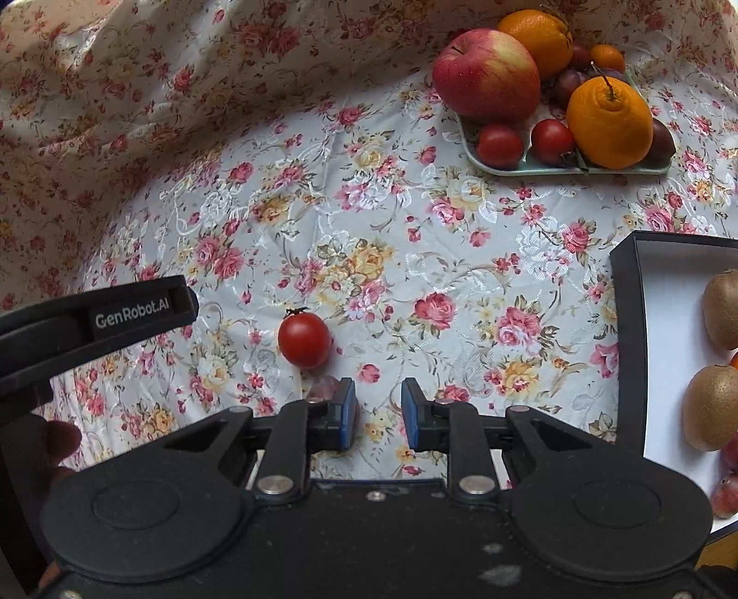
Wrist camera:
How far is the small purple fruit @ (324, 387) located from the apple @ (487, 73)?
0.220 metres
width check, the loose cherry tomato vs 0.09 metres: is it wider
no
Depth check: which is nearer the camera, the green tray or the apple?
the apple
